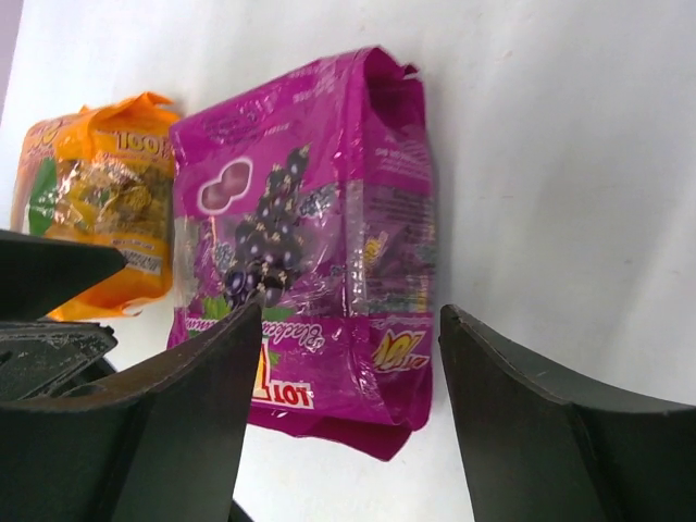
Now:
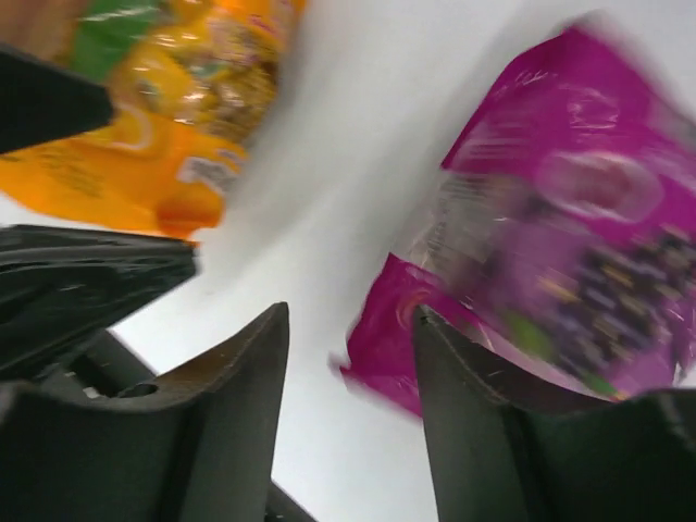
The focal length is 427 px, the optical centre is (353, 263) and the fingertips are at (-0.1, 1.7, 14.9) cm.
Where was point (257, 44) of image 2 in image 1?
[117, 168]
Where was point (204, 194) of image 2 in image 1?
[136, 275]
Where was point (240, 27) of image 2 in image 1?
[104, 164]
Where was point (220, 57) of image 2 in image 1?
[102, 186]
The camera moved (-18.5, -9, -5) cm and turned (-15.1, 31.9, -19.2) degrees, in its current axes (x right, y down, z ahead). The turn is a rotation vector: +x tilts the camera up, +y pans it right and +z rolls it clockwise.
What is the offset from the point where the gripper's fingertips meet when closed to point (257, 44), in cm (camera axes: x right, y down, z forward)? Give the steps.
Same point in image 1: (117, 168)
Lens distortion: small
Without the rotation = (117, 168) rotated by (15.1, -31.9, 19.2) degrees = (-386, -333)
Parallax in x = -386 − 257 = -643 px
Pixels from centre = -386 − 353 = -739 px
Depth = (focal length × move right − pixels from centre × move ahead) ÷ parallax = (427 × (-18.5) − (-739) × (-5)) ÷ (-643) = (-7899.5 − 3695) ÷ (-643) = -11594.5 ÷ (-643) = 18.0 cm
Right of the camera ≈ -4.1 cm
Down from the camera ≈ -9.4 cm
Offset = (right, down, depth) − fingertips = (-4.1, -9.4, 18.0) − (-0.1, 1.7, 14.9) = (-4.0, -11.1, 3.1) cm
Between the fingers? no
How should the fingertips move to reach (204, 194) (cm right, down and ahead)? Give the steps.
Same point in image 1: (136, 275)
Lens distortion: small
Without the rotation = (136, 275) rotated by (15.1, -31.9, 19.2) degrees = (-347, -75)
Parallax in x = -347 − 204 = -551 px
Pixels from centre = -347 − 353 = -700 px
Depth = (focal length × move right − pixels from centre × move ahead) ÷ parallax = (427 × (-18.5) − (-700) × (-5)) ÷ (-551) = (-7899.5 − 3500) ÷ (-551) = -11399.5 ÷ (-551) = 20.7 cm
Right of the camera = (x − centre x) × depth ÷ focal length = (204 − 353) × 20.7 ÷ 427 = -7.2 cm
Down from the camera = (y − centre y) × depth ÷ focal length = (194 − 263) × 20.7 ÷ 427 = -3.3 cm
Offset = (right, down, depth) − fingertips = (-7.2, -3.3, 20.7) − (-0.1, 1.7, 14.9) = (-7.1, -5.0, 5.8) cm
Between the fingers? no
